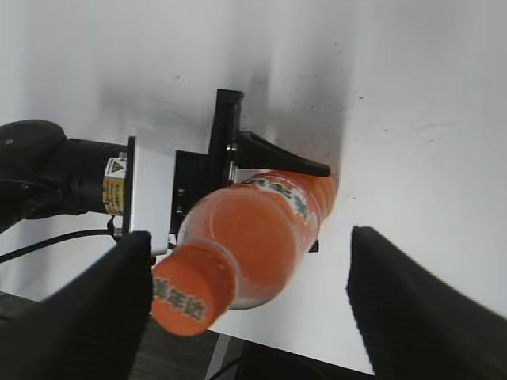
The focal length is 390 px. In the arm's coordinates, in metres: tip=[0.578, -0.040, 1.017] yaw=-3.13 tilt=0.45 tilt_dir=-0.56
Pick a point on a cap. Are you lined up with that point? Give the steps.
Cap: at (193, 290)
Spot straight below the gripper: (349, 155)
Offset right in the image ≈ -0.022 m
Offset up in the image ≈ -0.016 m
Image right, in the arm's axes = (cos(yaw), sin(yaw)) = (cos(-3.13), sin(-3.13)) = (-1.000, -0.012)
Image up, in the arm's axes = (-sin(yaw), cos(yaw)) = (0.012, -1.000)
Move = offset right × image right + offset up × image up = -0.022 × (-1.000, -0.012) + (-0.016) × (0.012, -1.000) = (0.022, 0.016) m
New position = tip + move = (0.578, -0.040) + (0.022, 0.016) = (0.600, -0.024) m
Distance to move = √(0.022² + 0.016²) = 0.027 m
Lined up (within 0.02 m)? 0.027 ≥ 0.02, so no
